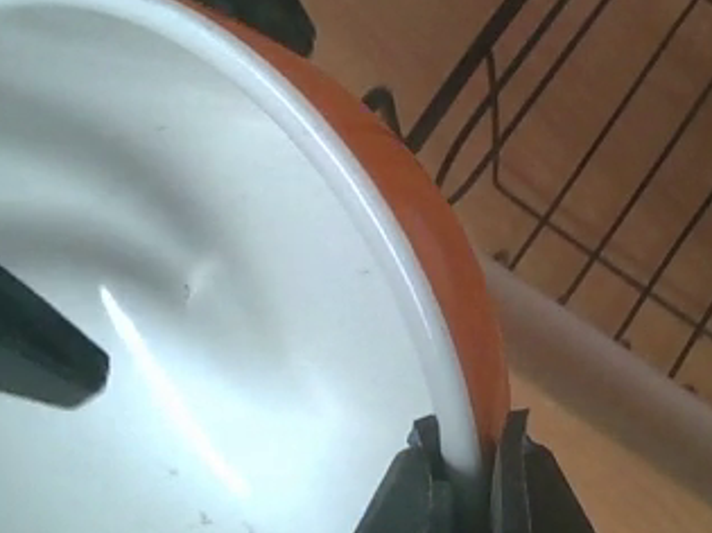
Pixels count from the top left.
Question: am i right that the surface at (166, 258) is further from camera than the surface at (14, 91)
Answer yes or no.
Answer: Yes.

Question: am i right that the surface at (168, 163) is further from camera than the surface at (683, 367)
Answer yes or no.
Answer: No.

Question: am i right that the surface at (647, 315) is further from camera than the surface at (222, 387)
Answer yes or no.
Answer: Yes.

Question: Determine whether the surface at (308, 48) is positioned at a distance of less than 0.4 m from the camera. Answer yes or no.
Answer: Yes.

Question: In three-dimensional space, how far apart are the surface at (168, 163) and the surface at (222, 387)? A rough figure will do.
Answer: Somewhere around 0.04 m.

Question: How far do you reckon the surface at (308, 48) is from the surface at (647, 315)? A rough figure will do.
Answer: About 0.26 m.

Question: what's the real distance the surface at (683, 367) to the surface at (166, 258)
A rough figure will do.
Answer: That's roughly 0.28 m.

